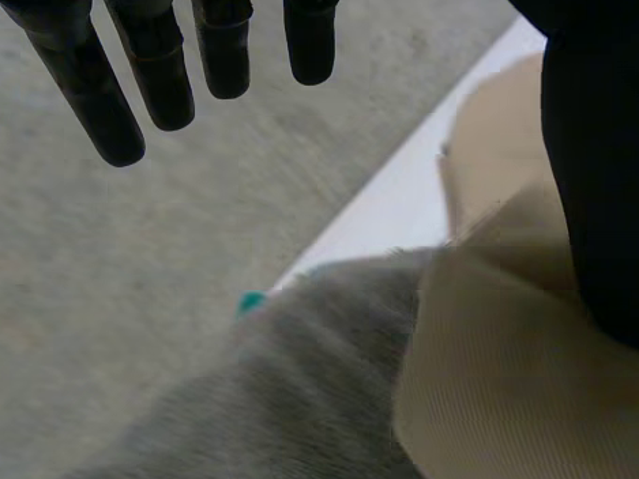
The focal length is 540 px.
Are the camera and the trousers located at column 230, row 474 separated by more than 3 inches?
yes
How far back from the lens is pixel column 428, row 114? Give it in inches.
about 25.6 inches
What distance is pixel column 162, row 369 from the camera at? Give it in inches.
about 20.5 inches
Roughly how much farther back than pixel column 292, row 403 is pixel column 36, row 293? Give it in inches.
about 10.7 inches
